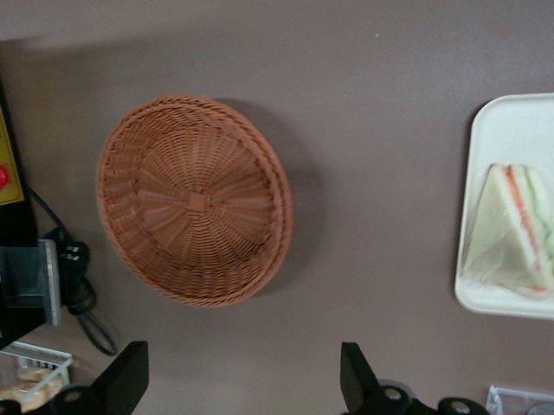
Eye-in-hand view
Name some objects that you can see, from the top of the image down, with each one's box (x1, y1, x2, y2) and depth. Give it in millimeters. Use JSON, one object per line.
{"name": "white tray", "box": [455, 93, 554, 319], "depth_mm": 380}
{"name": "brown wicker basket", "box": [97, 95, 293, 306], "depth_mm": 494}
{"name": "yellow emergency stop box", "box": [0, 106, 24, 206], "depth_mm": 549}
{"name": "wrapped sandwich", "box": [464, 163, 554, 294], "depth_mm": 409}
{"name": "white wire basket", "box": [0, 342, 74, 409], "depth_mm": 667}

